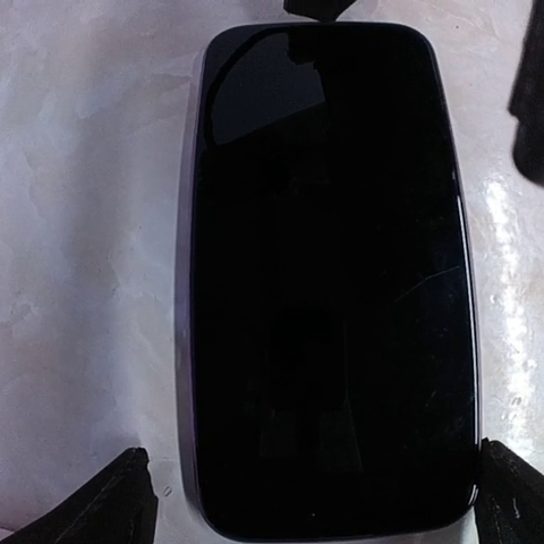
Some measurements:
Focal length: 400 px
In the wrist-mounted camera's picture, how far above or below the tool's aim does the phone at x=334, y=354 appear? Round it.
I'd say 3 cm up.
